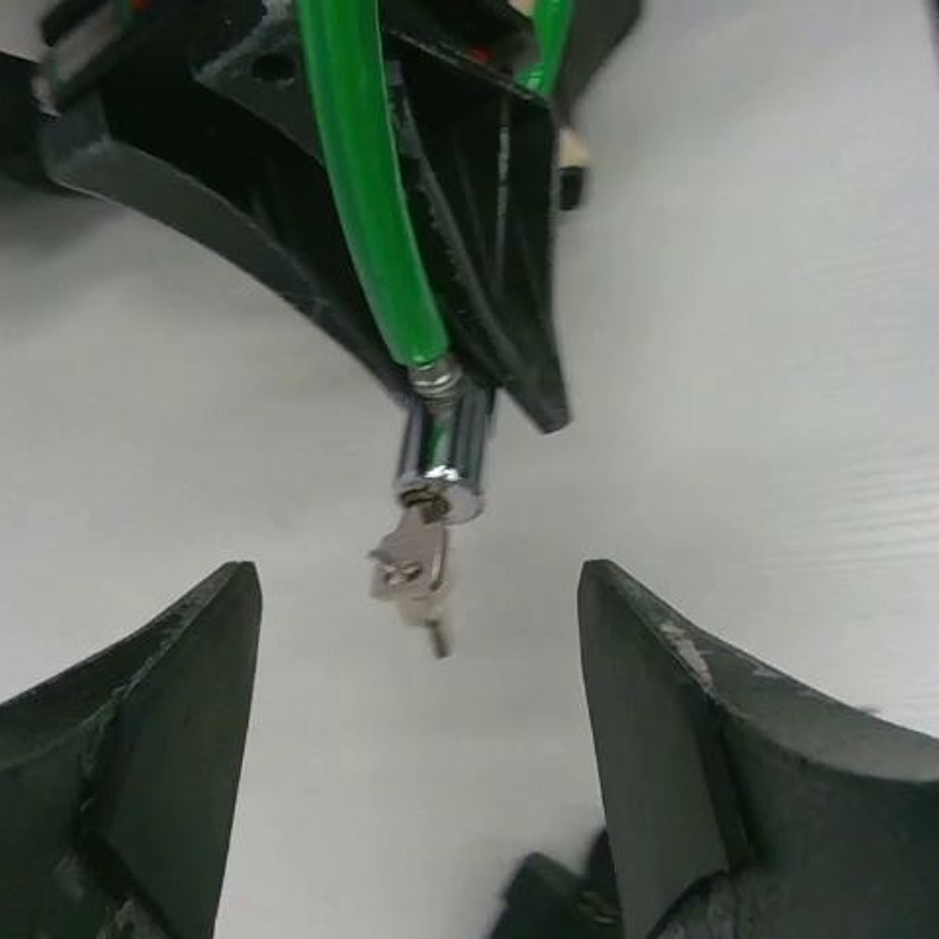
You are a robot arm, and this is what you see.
[INFO] tool tip to the chrome cylinder seen at 450,425 along axis: 5 centimetres
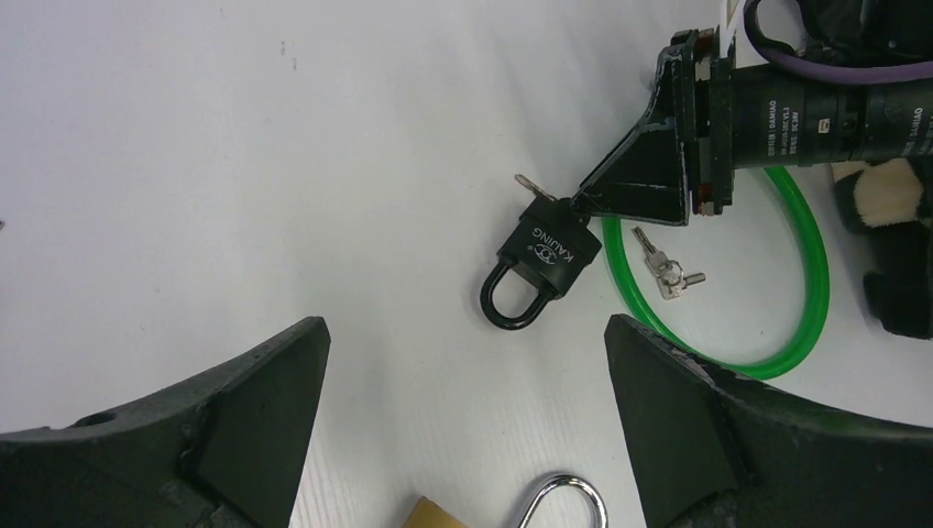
[INFO] tool tip to the black lock seen at 552,246 along axis: 13 centimetres
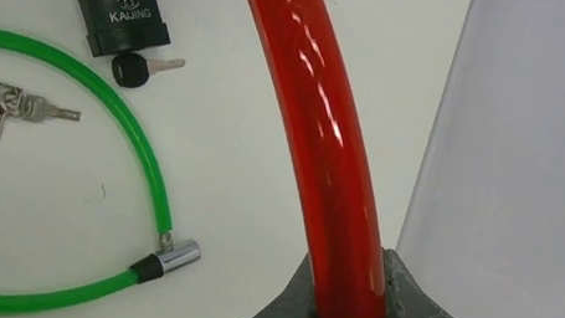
[INFO] tool tip to the black padlock seen at 121,9 along axis: 27 centimetres
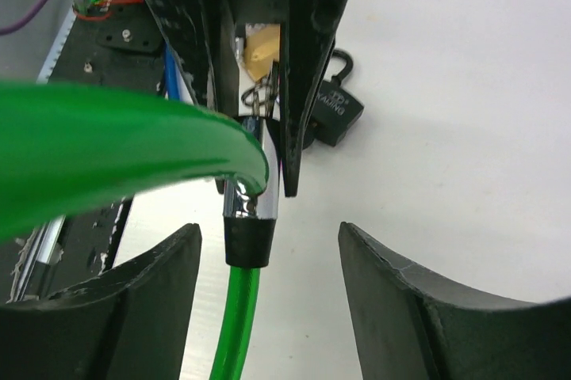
[INFO] tool tip to the black padlock seen at 337,108 along axis: 18 centimetres
